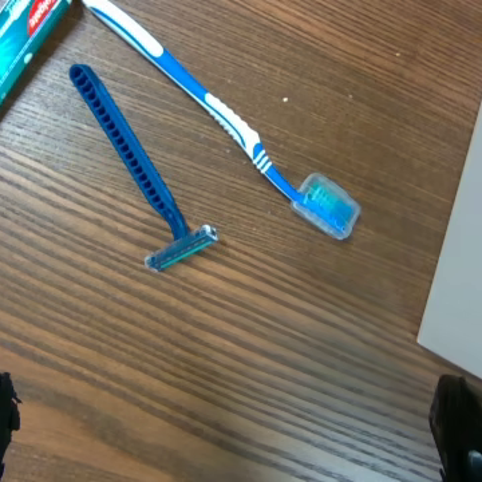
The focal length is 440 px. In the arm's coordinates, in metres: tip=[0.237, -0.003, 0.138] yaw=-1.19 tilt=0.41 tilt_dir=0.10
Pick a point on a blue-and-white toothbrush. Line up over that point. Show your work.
Blue-and-white toothbrush: at (324, 205)
Spot straight below the gripper: (191, 284)
Gap right in the image ≈ 0.073 m
Gap up in the image ≈ 0.044 m
Image right, in the arm's axes = (cos(yaw), sin(yaw)) = (cos(-1.19), sin(-1.19)) = (0.372, -0.928)
Image up, in the arm's axes = (-sin(yaw), cos(yaw)) = (0.928, 0.372)
Move = gap right × image right + gap up × image up = 0.073 × (0.372, -0.928) + 0.044 × (0.928, 0.372) = (0.068, -0.051) m
Goal = tip + move = (0.237, -0.003) + (0.068, -0.051) = (0.305, -0.054) m
Distance to move = √(0.068² + (-0.051)²) = 0.085 m
Lined up before moving (within 0.02 m)? 0.085 ≥ 0.02, so no
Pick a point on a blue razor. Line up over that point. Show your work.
Blue razor: at (190, 241)
Spot straight below the gripper: (191, 284)
Gap right in the image ≈ -0.001 m
Gap up in the image ≈ 0.024 m
Image right, in the arm's axes = (cos(yaw), sin(yaw)) = (cos(-1.19), sin(-1.19)) = (0.372, -0.928)
Image up, in the arm's axes = (-sin(yaw), cos(yaw)) = (0.928, 0.372)
Move = gap right × image right + gap up × image up = -0.001 × (0.372, -0.928) + 0.024 × (0.928, 0.372) = (0.022, 0.010) m
Goal = tip + move = (0.237, -0.003) + (0.022, 0.010) = (0.259, 0.007) m
Distance to move = √(0.022² + 0.010²) = 0.024 m
Lined up before moving (within 0.02 m)? 0.024 ≥ 0.02, so no
